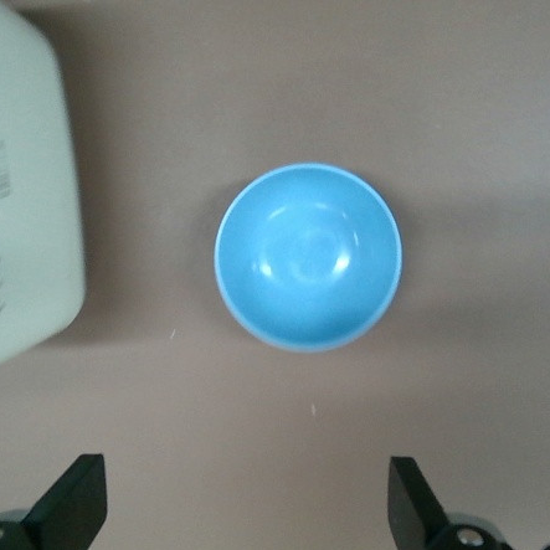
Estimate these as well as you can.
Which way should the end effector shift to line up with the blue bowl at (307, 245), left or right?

Right

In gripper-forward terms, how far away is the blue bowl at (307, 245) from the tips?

22.2 cm

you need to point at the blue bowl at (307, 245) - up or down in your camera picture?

Up

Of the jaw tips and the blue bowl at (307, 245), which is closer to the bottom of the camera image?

The jaw tips

